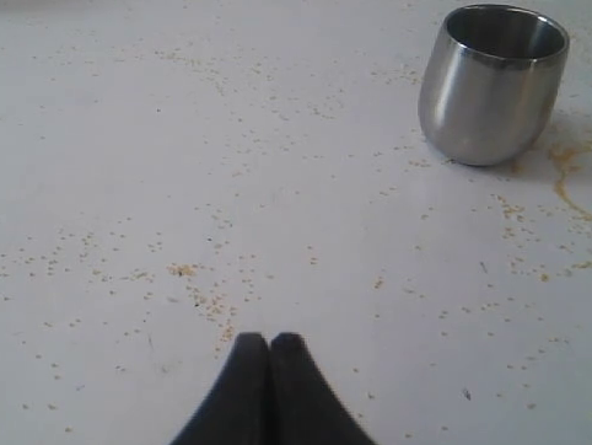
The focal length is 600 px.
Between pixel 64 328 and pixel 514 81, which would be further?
pixel 514 81

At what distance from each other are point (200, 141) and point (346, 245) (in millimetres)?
127

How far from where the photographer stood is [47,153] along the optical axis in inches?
14.56

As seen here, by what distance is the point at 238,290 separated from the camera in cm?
29.1

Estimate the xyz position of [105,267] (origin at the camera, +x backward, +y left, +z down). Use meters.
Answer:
(-0.299, 0.096, 0.023)

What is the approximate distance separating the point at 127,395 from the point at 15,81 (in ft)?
0.950

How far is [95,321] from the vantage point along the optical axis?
0.273 meters

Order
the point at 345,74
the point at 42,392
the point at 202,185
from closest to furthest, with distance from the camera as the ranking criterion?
the point at 42,392 < the point at 202,185 < the point at 345,74

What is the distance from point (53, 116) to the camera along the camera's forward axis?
0.401m

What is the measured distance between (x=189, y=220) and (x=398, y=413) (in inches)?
5.87

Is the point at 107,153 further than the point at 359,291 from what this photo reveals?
Yes

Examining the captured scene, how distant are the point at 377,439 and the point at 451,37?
216 mm

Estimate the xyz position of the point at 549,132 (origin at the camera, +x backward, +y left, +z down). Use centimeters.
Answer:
(-40.7, -16.4, -5.9)

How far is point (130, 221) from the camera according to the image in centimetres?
32.4

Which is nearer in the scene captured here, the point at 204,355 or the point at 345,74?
the point at 204,355

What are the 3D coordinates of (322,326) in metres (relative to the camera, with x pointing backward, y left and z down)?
(-0.277, -0.012, 0.047)

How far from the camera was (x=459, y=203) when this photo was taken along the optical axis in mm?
348

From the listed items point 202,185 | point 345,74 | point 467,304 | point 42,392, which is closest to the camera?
point 42,392

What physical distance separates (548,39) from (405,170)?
10.6cm

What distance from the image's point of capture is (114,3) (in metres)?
0.544

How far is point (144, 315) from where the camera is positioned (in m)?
0.277

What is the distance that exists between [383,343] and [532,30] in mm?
215

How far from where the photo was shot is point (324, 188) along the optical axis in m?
0.353
